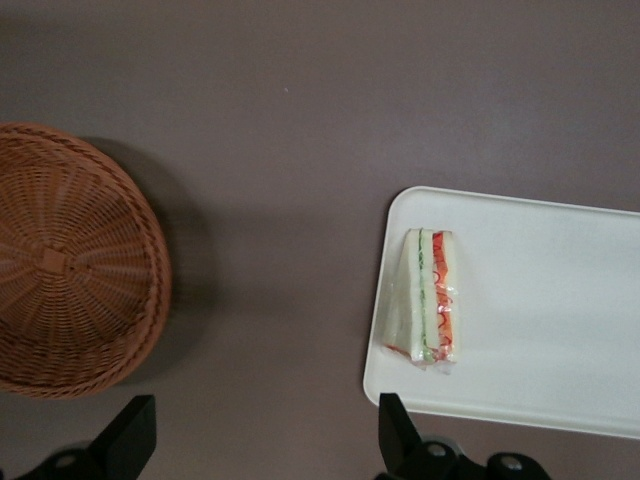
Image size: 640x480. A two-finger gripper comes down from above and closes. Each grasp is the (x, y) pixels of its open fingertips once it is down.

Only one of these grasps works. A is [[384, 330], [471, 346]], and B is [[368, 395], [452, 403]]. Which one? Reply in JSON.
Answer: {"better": "A", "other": "misses"}

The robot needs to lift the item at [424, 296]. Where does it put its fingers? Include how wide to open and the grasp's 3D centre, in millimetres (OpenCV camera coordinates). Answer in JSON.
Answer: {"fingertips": [[383, 359], [473, 344]], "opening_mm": 89, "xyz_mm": [103, 104, 378]}

